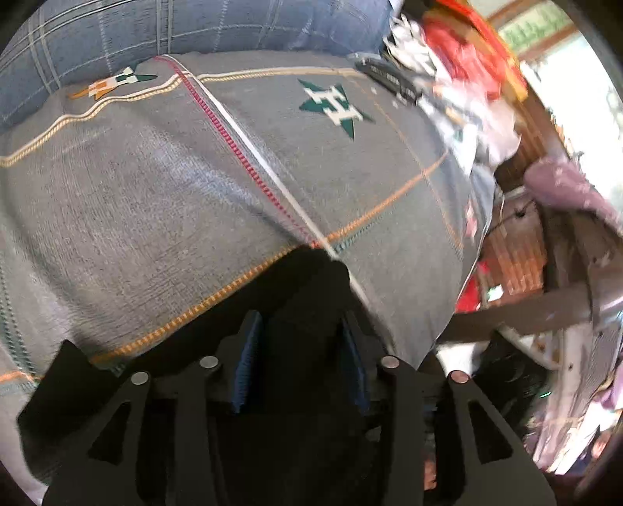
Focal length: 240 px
> Please tell me the depth of point (432, 255) as seen from the camera. Give it in cm.
About 25.4 cm.
> Find a green star and give the pixel.
(334, 104)
> Where in the image do you see a grey bedspread, and how far from the camera (in cm)?
(155, 201), 13.4 cm
